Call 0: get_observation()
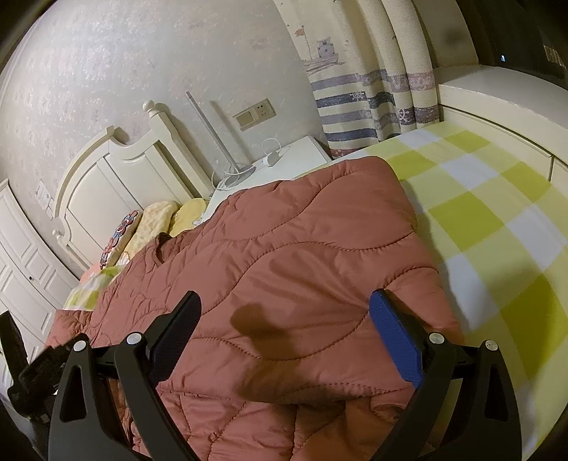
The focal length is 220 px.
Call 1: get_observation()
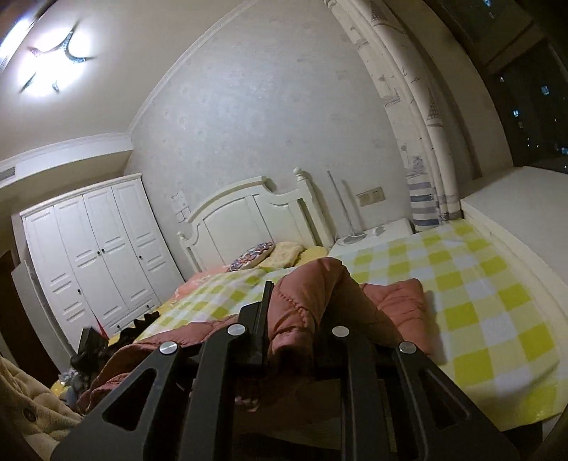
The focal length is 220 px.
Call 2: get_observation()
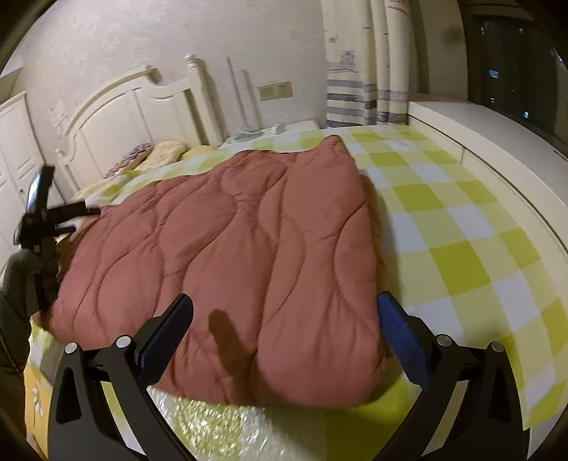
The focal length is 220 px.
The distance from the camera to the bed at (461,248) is 6.7 inches.
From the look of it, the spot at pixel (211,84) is 37.0 inches from the camera.
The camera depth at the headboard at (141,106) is 37.0 inches.
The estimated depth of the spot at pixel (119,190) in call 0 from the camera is 38.6 inches.
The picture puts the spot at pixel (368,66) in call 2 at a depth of 19.6 inches.
